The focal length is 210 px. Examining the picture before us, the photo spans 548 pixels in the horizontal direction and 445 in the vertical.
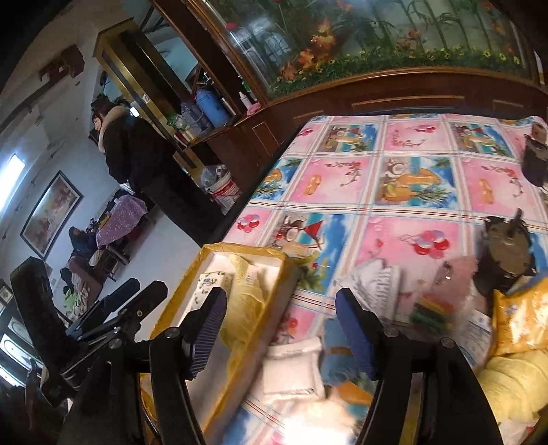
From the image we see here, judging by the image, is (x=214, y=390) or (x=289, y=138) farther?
(x=289, y=138)

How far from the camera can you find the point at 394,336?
7.4 cm

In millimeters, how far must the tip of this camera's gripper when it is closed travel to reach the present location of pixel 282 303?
118

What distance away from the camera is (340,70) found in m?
0.88

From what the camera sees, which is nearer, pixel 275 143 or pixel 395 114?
pixel 395 114

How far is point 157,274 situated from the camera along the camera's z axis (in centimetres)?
212.9

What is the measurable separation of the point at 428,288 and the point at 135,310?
27.7 centimetres

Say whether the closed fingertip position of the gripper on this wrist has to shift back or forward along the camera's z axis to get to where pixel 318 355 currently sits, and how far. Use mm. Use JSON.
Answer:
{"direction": "forward", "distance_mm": 65}

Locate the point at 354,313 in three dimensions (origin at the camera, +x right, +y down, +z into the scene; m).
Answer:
(0.037, 0.039, 0.095)

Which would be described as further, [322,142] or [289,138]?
[289,138]

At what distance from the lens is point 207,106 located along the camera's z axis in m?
1.36

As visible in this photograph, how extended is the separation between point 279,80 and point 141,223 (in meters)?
3.54

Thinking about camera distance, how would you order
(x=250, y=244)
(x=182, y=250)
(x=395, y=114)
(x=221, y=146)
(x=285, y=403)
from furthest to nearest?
(x=182, y=250)
(x=221, y=146)
(x=395, y=114)
(x=250, y=244)
(x=285, y=403)

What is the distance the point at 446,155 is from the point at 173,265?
2334 mm

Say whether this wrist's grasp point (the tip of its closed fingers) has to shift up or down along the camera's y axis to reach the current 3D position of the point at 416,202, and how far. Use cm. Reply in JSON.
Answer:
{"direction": "up", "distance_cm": 8.3}

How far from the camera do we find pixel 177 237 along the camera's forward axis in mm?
2396

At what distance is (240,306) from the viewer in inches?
9.15

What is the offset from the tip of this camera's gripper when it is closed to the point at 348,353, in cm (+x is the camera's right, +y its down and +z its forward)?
(5.9, 6.7, 2.8)

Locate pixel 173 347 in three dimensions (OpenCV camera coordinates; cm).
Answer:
(-4.4, 4.6, 7.0)

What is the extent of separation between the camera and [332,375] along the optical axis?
14.9cm

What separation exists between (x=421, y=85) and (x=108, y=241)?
161.99 inches

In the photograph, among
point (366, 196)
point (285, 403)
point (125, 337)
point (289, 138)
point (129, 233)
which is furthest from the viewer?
point (129, 233)

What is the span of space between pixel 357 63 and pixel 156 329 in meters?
1.39

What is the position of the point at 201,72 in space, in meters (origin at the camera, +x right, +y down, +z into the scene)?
(-0.709, -1.483, 1.382)

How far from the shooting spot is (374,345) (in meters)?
0.07

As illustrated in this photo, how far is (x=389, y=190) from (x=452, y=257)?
0.477ft

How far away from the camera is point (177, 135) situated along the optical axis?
170.7 cm
